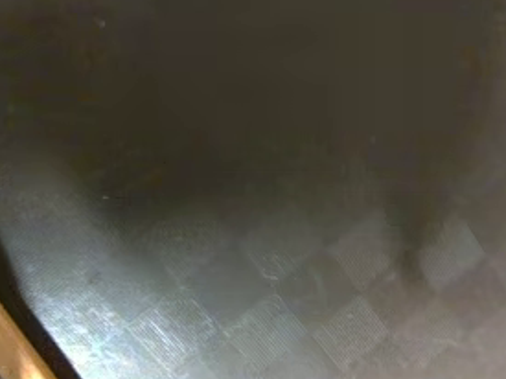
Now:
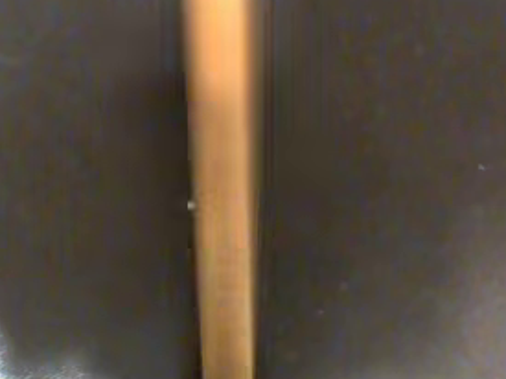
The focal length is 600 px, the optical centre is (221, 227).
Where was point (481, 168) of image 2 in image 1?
[102, 198]
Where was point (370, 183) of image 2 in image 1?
[3, 230]
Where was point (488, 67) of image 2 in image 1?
[77, 111]
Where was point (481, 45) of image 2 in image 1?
[64, 94]
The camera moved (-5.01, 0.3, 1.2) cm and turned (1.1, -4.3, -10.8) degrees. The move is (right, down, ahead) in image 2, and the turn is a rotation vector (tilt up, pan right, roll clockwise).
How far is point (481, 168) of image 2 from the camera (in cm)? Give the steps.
Match in image 1: (102, 198)
Lens distortion: small
Corrected for the turn = (102, 198) rotated by (-1.1, 4.3, 10.8) degrees = (154, 192)
Shift in x = 154 − 481 = -327 px
Pixels from centre = 154 − 221 = -67 px
Depth = (focal length × move right − pixels from centre × move ahead) / shift = (600 × (-5.01) − (-67) × 1.2) / (-327) = (-3006 − (-80.4)) / (-327) = -2925.6 / (-327) = 8.9 cm
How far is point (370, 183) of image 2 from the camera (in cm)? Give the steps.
Match in image 1: (3, 230)
Lens distortion: small
Corrected for the turn = (3, 230) rotated by (-1.1, 4.3, 10.8) degrees = (55, 205)
Shift in x = 55 − 370 = -315 px
Pixels from centre = 55 − 221 = -166 px
Depth = (focal length × move right − pixels from centre × move ahead) / shift = (600 × (-5.01) − (-166) × 1.2) / (-315) = (-3006 − (-199.2)) / (-315) = -2806.8 / (-315) = 8.9 cm
